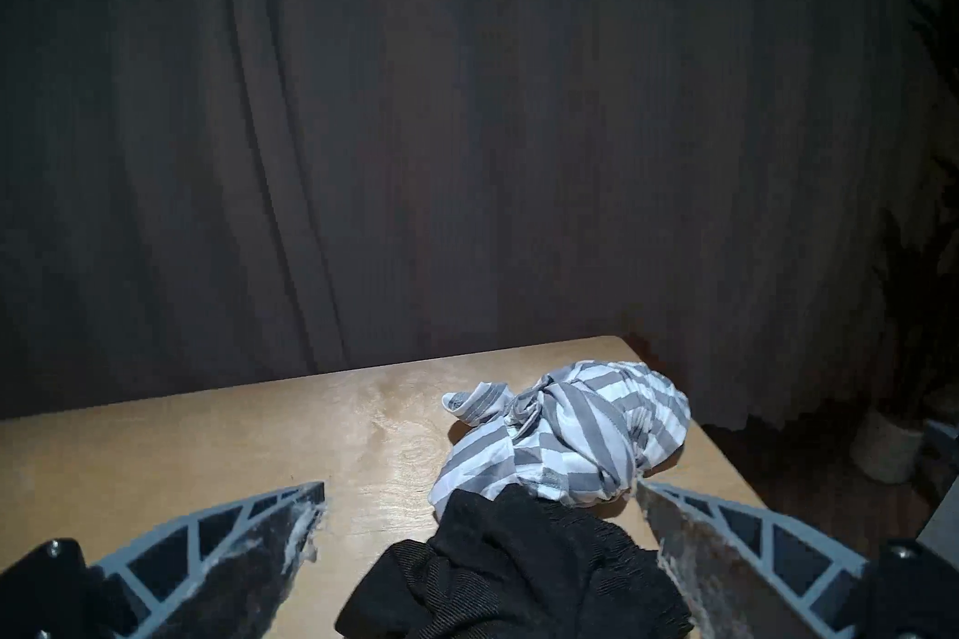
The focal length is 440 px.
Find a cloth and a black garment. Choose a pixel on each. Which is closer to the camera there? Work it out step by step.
Cloth: at (576, 436), depth ≈ 34.8 cm
Black garment: at (527, 625), depth ≈ 19.6 cm
Comparison: 19.6 < 34.8
Closer: black garment
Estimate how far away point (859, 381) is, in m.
1.552
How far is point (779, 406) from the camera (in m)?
1.485
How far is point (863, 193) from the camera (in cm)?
112.9
